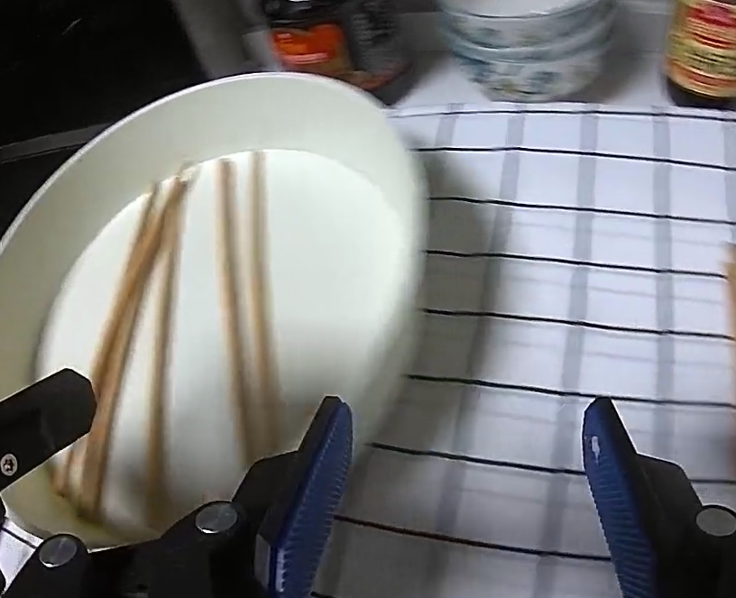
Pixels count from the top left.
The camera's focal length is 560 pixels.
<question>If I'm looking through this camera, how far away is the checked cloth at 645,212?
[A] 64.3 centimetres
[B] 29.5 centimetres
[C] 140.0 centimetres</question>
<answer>B</answer>
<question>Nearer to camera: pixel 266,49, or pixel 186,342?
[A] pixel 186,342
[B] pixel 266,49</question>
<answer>A</answer>
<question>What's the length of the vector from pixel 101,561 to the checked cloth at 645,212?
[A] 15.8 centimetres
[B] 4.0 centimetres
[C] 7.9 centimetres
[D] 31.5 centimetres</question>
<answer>D</answer>
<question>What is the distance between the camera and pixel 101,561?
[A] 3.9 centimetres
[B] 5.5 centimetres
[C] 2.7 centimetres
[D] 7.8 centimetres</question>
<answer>D</answer>
